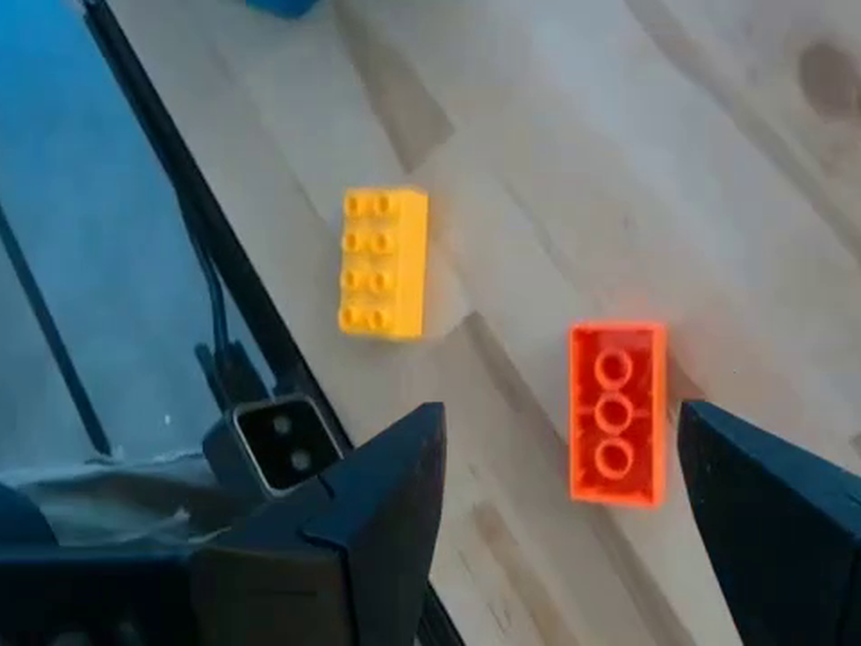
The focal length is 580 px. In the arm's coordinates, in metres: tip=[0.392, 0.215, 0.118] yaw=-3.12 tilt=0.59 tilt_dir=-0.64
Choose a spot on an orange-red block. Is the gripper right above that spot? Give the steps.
Orange-red block: pixel (617, 349)
Spot straight below the gripper: (694, 370)
Gap right in the picture ~ -0.022 m
Gap up in the picture ~ 0.008 m
Picture right, in the arm's axes = (cos(yaw), sin(yaw)) = (cos(-3.12), sin(-3.12)) = (-1.000, -0.022)
Picture up, in the arm's axes = (-sin(yaw), cos(yaw)) = (0.022, -1.000)
Move = gap right * picture right + gap up * picture up = -0.022 * (-1.000, -0.022) + 0.008 * (0.022, -1.000) = (0.022, -0.008) m
New position = tip + move = (0.392, 0.215) + (0.022, -0.008) = (0.414, 0.207) m
Length of the move = sqrt(0.022**2 + (-0.008)**2) = 0.023 m
Lined up (within 0.02 m)? 0.023 >= 0.02, so no
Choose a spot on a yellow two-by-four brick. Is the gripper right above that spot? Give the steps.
Yellow two-by-four brick: pixel (386, 212)
Spot straight below the gripper: (694, 370)
Gap right in the picture ~ -0.119 m
Gap up in the picture ~ 0.063 m
Picture right, in the arm's axes = (cos(yaw), sin(yaw)) = (cos(-3.12), sin(-3.12)) = (-1.000, -0.022)
Picture up, in the arm's axes = (-sin(yaw), cos(yaw)) = (0.022, -1.000)
Move = gap right * picture right + gap up * picture up = -0.119 * (-1.000, -0.022) + 0.063 * (0.022, -1.000) = (0.120, -0.060) m
New position = tip + move = (0.392, 0.215) + (0.120, -0.060) = (0.512, 0.155) m
Length of the move = sqrt(0.120**2 + (-0.060)**2) = 0.134 m
Lined up (within 0.02 m)? 0.134 >= 0.02, so no
